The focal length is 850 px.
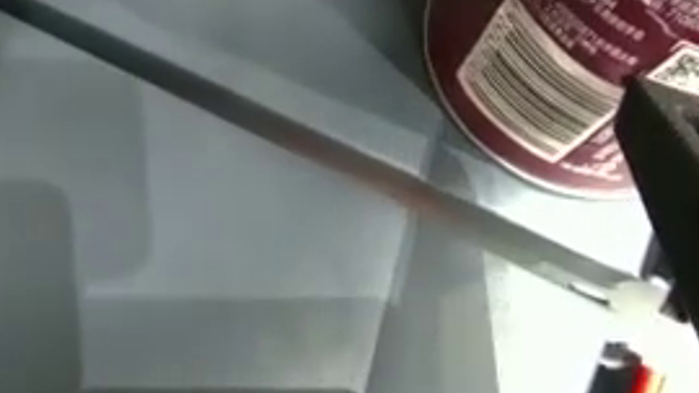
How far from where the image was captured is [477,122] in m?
0.171

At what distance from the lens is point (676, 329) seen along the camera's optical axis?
0.173 metres

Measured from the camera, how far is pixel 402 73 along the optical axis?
18.0 cm

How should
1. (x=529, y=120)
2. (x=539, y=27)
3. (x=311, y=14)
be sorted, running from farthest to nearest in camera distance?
1. (x=311, y=14)
2. (x=529, y=120)
3. (x=539, y=27)

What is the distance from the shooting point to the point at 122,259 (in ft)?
0.530

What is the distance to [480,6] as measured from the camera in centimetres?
14.9

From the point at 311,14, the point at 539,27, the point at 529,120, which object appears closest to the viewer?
the point at 539,27

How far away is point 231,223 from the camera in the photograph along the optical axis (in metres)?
0.166

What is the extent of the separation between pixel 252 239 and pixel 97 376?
39 mm

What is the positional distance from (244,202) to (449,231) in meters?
0.040

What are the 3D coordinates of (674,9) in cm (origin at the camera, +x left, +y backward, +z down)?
(-4.1, -11.5, -2.4)

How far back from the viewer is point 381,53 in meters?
0.181

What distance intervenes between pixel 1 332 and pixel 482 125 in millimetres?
99

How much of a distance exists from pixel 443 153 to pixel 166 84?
5.9cm

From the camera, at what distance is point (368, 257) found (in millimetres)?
168

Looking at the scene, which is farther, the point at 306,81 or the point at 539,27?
the point at 306,81

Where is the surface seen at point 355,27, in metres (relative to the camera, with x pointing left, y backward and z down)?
(-0.001, -0.182, -0.036)

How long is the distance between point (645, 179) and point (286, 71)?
0.078m

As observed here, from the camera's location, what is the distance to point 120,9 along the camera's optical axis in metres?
0.176

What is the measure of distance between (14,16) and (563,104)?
11.2 centimetres

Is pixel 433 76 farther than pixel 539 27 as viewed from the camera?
Yes

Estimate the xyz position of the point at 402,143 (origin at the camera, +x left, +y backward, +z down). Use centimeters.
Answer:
(-1.0, -17.5, -1.1)

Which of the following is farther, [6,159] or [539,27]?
[6,159]
